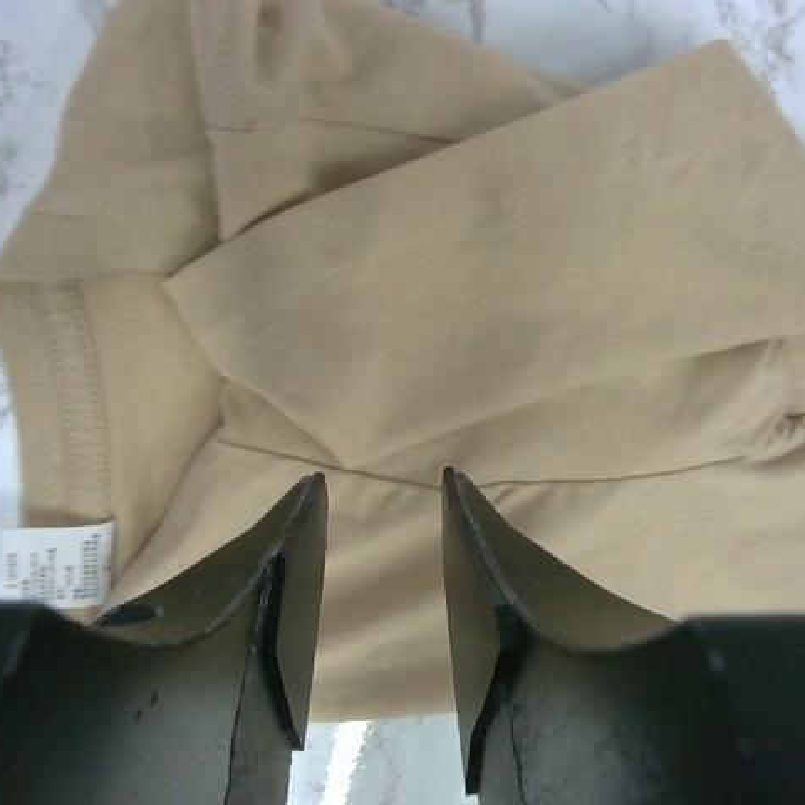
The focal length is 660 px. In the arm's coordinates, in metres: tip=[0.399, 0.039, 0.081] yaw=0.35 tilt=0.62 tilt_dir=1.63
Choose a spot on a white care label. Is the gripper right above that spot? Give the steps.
White care label: pixel (61, 569)
Where the gripper would land: (342, 408)
Offset right in the image: about -0.092 m
Offset up in the image: about -0.050 m
Image right, in the arm's axes = (cos(yaw), sin(yaw)) = (cos(0.35), sin(0.35)) = (0.939, 0.343)
Image up, in the arm's axes = (-sin(yaw), cos(yaw)) = (-0.343, 0.939)
Move = offset right * image right + offset up * image up = -0.092 * (0.939, 0.343) + (-0.050) * (-0.343, 0.939) = (-0.069, -0.079) m
Goal = tip + move = (0.399, 0.039) + (-0.069, -0.079) = (0.330, -0.040) m
Distance to move = sqrt((-0.069)^2 + (-0.079)^2) = 0.105 m
Lined up (within 0.02 m)? 0.105 >= 0.02, so no
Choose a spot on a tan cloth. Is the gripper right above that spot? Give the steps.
Tan cloth: pixel (351, 247)
Where the gripper would land: (342, 408)
Offset right in the image: about 0.003 m
Offset up in the image: about 0.050 m
Image right, in the arm's axes = (cos(yaw), sin(yaw)) = (cos(0.35), sin(0.35)) = (0.939, 0.343)
Image up, in the arm's axes = (-sin(yaw), cos(yaw)) = (-0.343, 0.939)
Move = offset right * image right + offset up * image up = 0.003 * (0.939, 0.343) + 0.050 * (-0.343, 0.939) = (-0.014, 0.048) m
Goal = tip + move = (0.399, 0.039) + (-0.014, 0.048) = (0.385, 0.087) m
Distance to move = sqrt((-0.014)^2 + 0.048^2) = 0.050 m
Lined up (within 0.02 m)? 0.050 >= 0.02, so no
